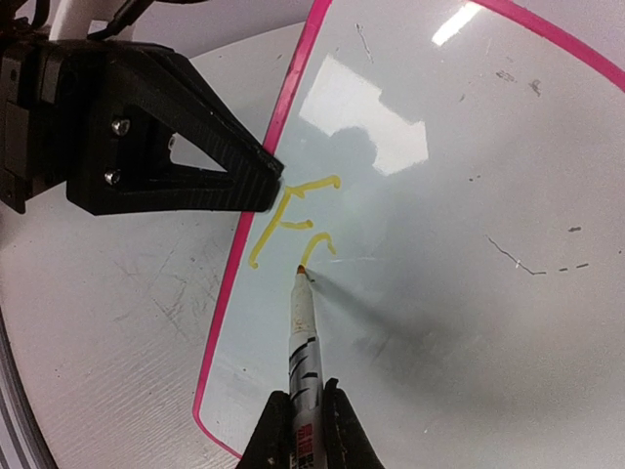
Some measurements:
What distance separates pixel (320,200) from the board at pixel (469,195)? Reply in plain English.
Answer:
About 5cm, straight-line.
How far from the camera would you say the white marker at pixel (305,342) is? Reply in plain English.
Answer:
The camera is 10cm from the white marker at pixel (305,342).
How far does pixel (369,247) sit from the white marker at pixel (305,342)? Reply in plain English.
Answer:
Roughly 4cm.
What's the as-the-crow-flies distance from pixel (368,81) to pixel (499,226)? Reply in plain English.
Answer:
Estimated: 6cm.
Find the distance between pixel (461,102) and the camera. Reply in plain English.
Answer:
Around 9cm.
